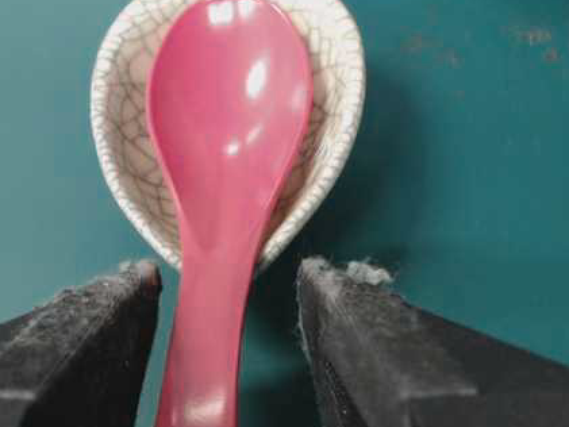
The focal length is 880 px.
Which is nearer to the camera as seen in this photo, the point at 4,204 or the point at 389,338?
the point at 389,338

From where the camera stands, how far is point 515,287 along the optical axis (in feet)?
0.675

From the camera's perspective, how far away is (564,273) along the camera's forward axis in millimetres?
207

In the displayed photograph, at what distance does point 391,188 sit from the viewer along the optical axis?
0.223 m

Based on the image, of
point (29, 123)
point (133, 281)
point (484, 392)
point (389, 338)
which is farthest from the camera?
point (29, 123)

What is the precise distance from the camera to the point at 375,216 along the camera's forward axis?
219 mm

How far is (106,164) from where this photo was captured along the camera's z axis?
198 mm

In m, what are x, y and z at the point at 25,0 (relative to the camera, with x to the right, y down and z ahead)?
(-0.080, -0.065, 0.269)

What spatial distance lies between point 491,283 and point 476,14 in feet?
0.287

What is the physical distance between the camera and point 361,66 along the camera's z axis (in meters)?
0.201

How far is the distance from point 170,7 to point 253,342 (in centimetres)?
8.8

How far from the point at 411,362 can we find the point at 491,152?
0.443ft

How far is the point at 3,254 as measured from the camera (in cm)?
21.7

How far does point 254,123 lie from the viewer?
207 mm

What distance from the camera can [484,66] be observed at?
24.4 cm

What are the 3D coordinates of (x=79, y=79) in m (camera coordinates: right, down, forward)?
(-0.059, -0.038, 0.250)

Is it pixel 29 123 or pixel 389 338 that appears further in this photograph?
pixel 29 123

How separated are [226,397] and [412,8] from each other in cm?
14.5

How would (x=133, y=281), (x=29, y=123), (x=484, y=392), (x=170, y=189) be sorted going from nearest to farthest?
1. (x=484, y=392)
2. (x=133, y=281)
3. (x=170, y=189)
4. (x=29, y=123)

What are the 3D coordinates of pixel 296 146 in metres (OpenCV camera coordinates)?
(0.003, -0.015, 0.198)

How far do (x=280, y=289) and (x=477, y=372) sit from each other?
0.370 feet

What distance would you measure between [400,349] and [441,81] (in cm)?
14.7
